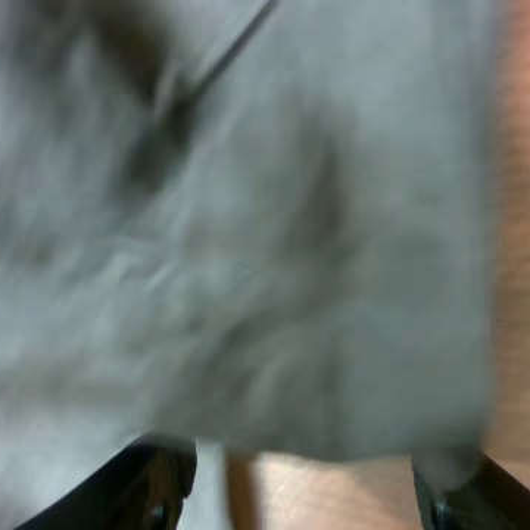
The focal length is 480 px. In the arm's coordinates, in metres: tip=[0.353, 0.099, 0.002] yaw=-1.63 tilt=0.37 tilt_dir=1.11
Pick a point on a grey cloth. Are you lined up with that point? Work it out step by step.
Grey cloth: pixel (165, 184)
Going straight down, the gripper lands at: (324, 401)
Offset right in the picture ~ -0.039 m
Offset up in the picture ~ 0.047 m
Picture right, in the arm's axes = (cos(yaw), sin(yaw)) = (cos(-1.63), sin(-1.63)) = (-0.059, -0.998)
Picture up, in the arm's axes = (-sin(yaw), cos(yaw)) = (0.998, -0.059)
Move = offset right * picture right + offset up * picture up = -0.039 * (-0.059, -0.998) + 0.047 * (0.998, -0.059) = (0.049, 0.036) m
New position = tip + move = (0.353, 0.099) + (0.049, 0.036) = (0.402, 0.135) m
Length of the move = sqrt(0.049**2 + 0.036**2) = 0.061 m
Lined up (within 0.02 m)? 0.061 >= 0.02, so no
